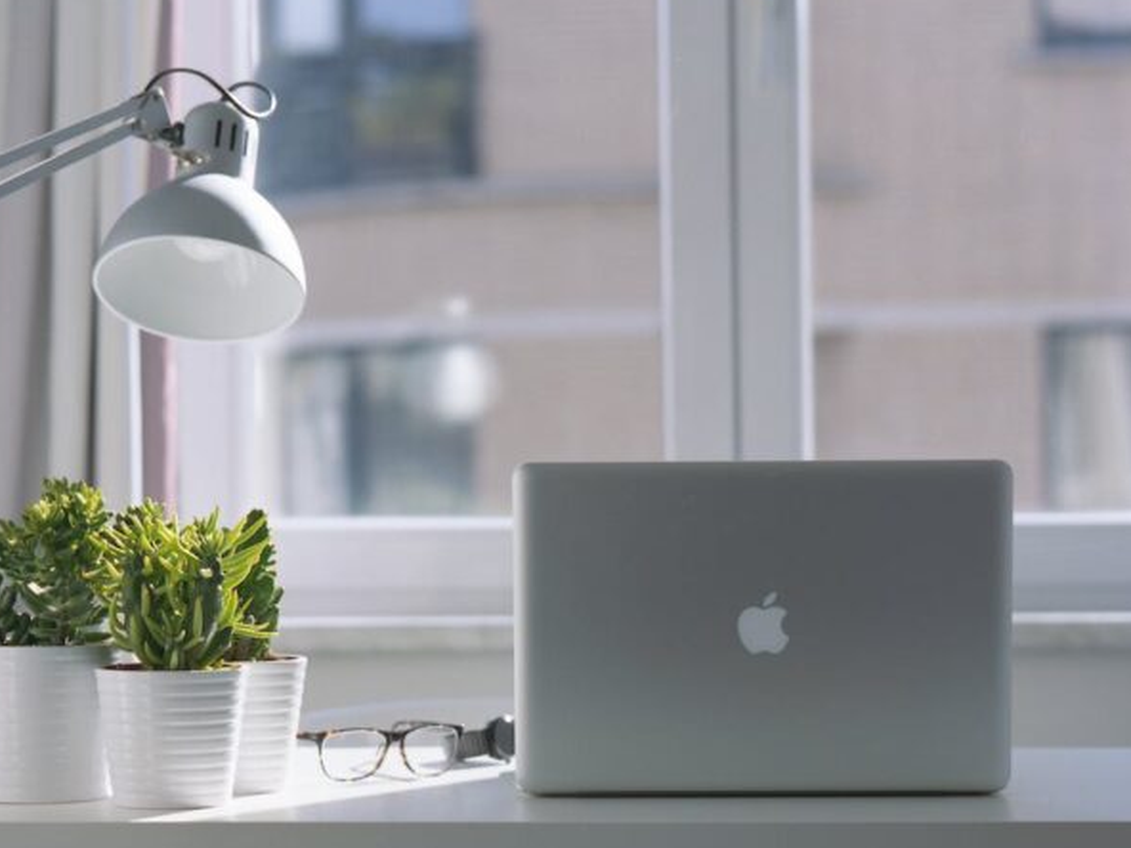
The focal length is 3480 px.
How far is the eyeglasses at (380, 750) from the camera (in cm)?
273.5
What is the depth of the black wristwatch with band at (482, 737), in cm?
277.1
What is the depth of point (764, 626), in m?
2.54
